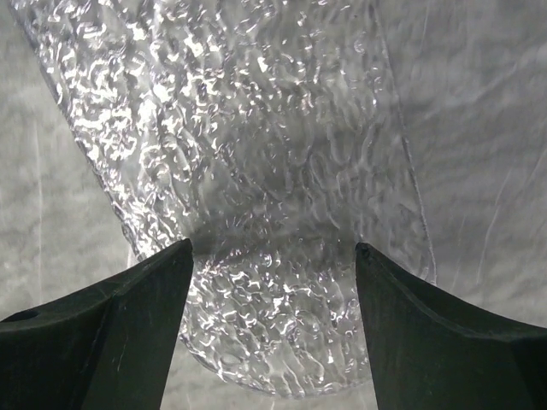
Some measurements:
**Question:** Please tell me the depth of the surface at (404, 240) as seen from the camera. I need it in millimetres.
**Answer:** 151

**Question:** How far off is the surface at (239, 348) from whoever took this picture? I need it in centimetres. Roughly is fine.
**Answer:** 17

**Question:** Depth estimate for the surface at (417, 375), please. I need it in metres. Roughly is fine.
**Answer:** 0.08

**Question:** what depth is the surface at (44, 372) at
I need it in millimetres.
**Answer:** 61

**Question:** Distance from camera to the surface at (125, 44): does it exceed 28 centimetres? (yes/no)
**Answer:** no

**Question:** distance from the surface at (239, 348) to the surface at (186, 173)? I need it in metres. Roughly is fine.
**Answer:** 0.09

